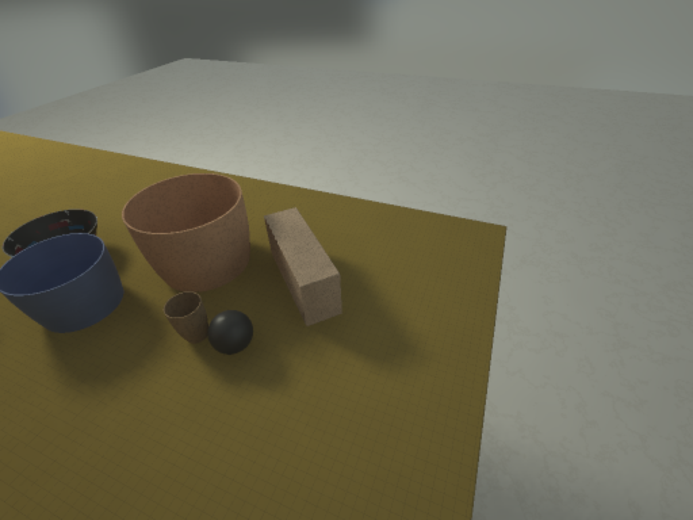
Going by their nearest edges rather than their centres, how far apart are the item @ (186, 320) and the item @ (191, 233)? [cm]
Around 5.3 centimeters.
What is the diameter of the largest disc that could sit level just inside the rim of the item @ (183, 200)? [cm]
Around 16.5 centimeters.
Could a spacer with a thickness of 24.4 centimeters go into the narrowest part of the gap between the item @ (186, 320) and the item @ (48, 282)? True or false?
False.
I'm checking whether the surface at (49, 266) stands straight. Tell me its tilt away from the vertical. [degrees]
Around 6 degrees.
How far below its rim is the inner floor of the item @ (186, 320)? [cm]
Around 5.6 centimeters.
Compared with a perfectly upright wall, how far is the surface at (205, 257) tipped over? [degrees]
Around 4 degrees.
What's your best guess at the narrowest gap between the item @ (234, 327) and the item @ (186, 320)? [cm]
Around 1.1 centimeters.
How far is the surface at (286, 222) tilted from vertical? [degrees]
Around 90 degrees.
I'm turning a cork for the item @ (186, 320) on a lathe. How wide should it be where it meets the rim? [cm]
Around 4.3 centimeters.
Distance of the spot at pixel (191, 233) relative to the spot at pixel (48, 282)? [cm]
Around 26.8 centimeters.
